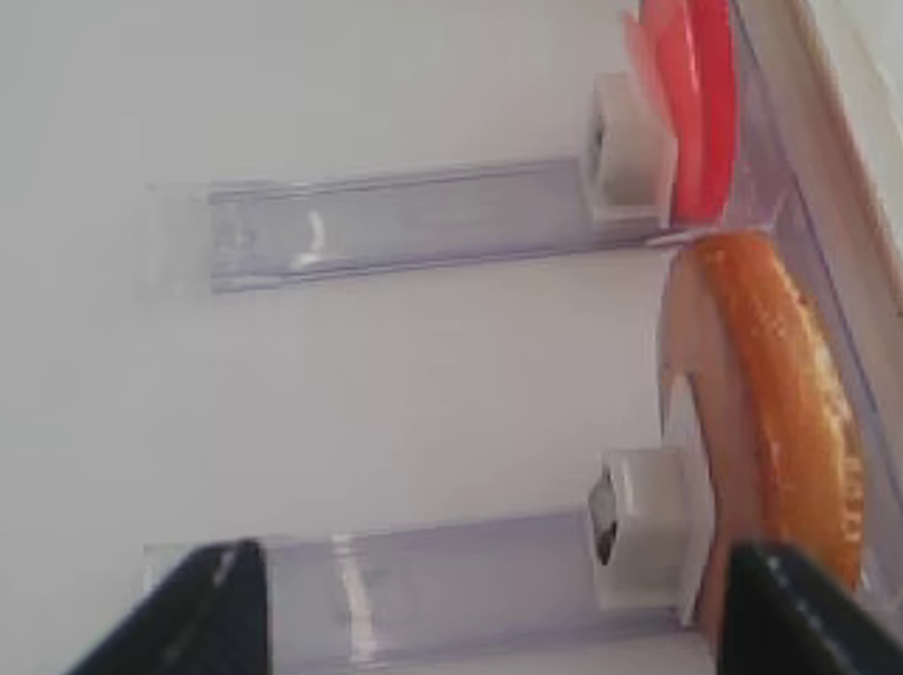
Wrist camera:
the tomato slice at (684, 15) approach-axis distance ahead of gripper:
23.3 cm.
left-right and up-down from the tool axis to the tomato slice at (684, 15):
5.0 cm to the right, then 0.7 cm up.
